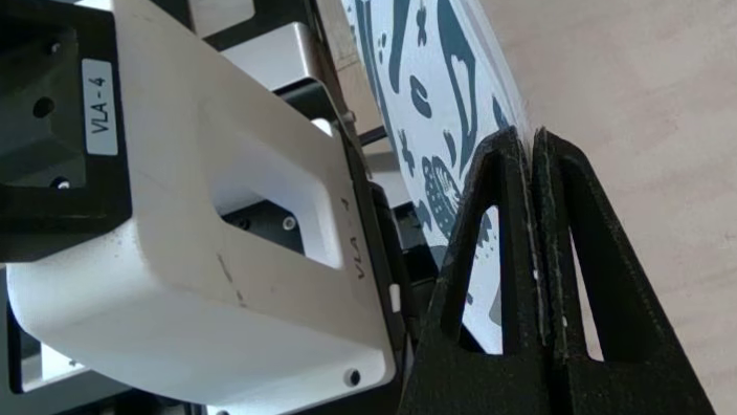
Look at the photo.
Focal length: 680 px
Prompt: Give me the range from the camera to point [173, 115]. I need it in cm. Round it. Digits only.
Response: 30

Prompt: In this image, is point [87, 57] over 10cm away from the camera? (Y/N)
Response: Y

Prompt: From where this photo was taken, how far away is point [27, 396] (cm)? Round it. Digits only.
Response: 54

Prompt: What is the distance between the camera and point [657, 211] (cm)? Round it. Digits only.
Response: 28

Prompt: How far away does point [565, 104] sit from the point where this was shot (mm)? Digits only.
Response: 314

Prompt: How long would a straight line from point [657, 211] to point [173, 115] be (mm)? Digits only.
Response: 217

